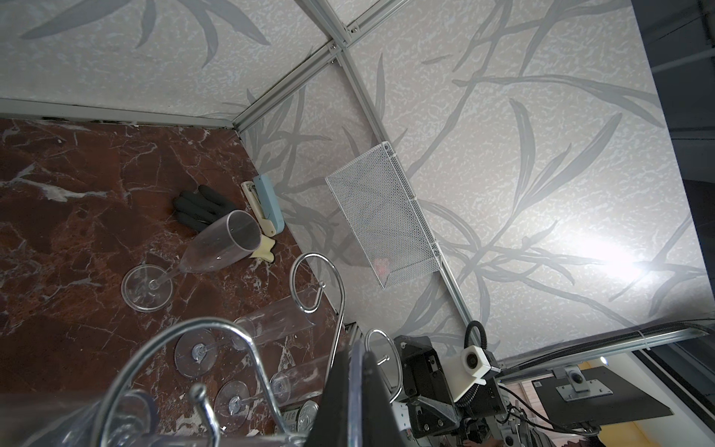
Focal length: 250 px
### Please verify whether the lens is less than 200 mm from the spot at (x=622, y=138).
no

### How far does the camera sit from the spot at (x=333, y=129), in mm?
about 740 mm

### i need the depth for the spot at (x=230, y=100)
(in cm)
about 66.3 cm

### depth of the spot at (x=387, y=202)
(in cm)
about 71.3 cm

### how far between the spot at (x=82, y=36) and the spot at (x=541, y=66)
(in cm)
about 85.1 cm

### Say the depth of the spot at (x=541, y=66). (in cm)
about 59.3 cm

